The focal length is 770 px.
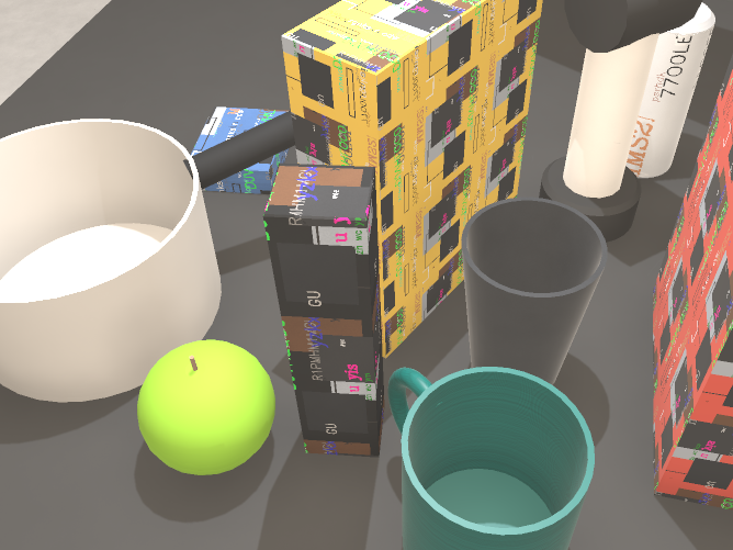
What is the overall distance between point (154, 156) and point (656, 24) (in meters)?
0.338

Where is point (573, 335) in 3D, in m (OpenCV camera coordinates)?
(0.118, 0.034, 0.434)

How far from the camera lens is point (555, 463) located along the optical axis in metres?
0.388

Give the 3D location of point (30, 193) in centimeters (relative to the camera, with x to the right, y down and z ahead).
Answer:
(-23.7, -5.7, 55.1)

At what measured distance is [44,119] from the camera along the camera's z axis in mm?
704

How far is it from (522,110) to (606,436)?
212 mm

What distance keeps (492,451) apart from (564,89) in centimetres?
41.2

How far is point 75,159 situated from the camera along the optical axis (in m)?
0.551

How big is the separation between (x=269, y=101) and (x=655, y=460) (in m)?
0.462

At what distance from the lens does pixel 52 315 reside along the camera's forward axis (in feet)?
1.396

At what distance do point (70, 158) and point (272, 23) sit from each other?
34.0cm

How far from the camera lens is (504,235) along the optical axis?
45.1cm

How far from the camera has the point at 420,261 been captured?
1.554 ft

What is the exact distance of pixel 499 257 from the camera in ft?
1.513

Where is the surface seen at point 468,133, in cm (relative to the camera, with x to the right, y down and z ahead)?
(6.0, -8.3, 44.7)

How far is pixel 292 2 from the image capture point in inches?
33.30

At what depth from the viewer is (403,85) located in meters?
0.369
